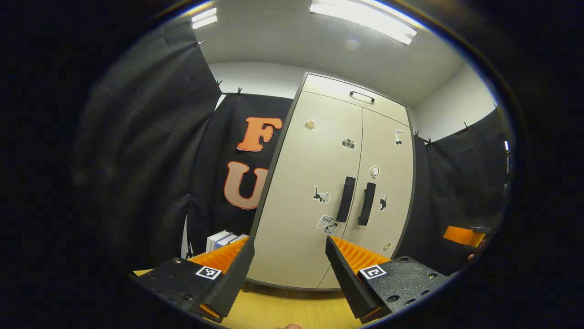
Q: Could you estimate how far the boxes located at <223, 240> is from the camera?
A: I'd estimate 16.4 in.
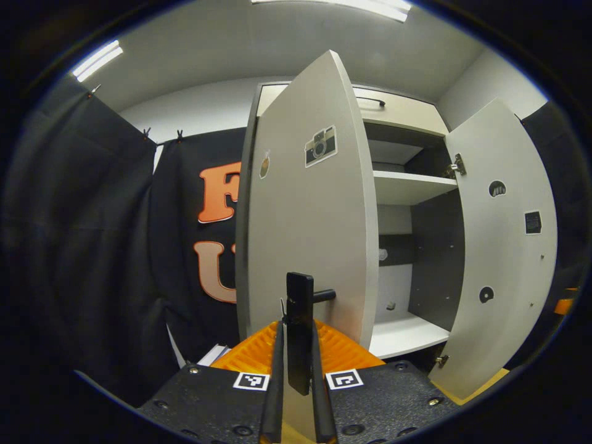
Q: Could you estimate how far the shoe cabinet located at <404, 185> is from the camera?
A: I'd estimate 16.4 in.
